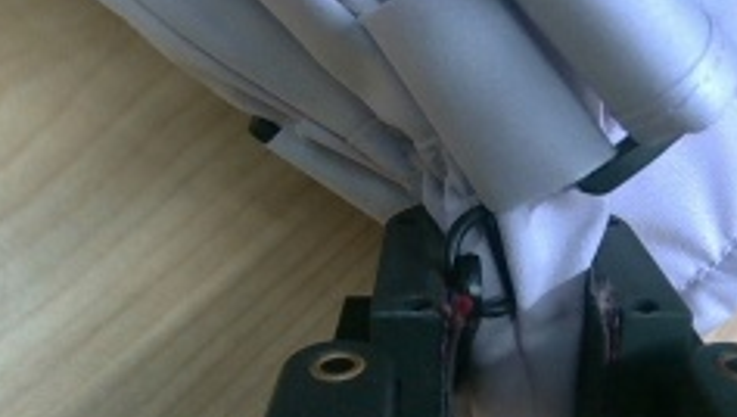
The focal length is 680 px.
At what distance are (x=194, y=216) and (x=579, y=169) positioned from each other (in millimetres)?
98

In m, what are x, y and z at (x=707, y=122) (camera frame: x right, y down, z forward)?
(0.036, -0.009, 0.068)

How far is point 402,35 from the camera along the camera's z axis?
74 mm

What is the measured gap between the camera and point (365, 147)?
9.6 centimetres

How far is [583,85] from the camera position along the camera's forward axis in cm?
7.2

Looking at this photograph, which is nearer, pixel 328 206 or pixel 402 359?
pixel 402 359

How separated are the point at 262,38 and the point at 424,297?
0.041 meters

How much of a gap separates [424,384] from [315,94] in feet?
0.137

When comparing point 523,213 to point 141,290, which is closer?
point 523,213

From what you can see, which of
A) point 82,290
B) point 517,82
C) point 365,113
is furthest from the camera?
point 82,290

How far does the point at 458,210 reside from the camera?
3.50 inches

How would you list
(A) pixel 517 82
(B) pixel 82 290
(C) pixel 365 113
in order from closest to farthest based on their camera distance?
(A) pixel 517 82
(C) pixel 365 113
(B) pixel 82 290

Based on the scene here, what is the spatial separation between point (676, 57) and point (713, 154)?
42 millimetres

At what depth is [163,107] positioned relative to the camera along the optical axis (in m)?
0.159

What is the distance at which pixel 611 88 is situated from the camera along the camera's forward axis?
6.8 centimetres

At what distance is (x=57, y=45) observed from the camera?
159mm

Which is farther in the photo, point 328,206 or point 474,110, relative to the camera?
point 328,206

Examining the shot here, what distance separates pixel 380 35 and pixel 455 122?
13mm

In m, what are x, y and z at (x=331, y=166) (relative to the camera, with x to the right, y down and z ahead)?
(-0.006, -0.006, 0.107)

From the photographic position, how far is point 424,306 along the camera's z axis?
7.9 cm

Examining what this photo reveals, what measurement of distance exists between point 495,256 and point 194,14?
2.00 inches

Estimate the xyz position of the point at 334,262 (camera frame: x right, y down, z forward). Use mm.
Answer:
(-7, 12, 153)

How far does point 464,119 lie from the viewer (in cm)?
7.5
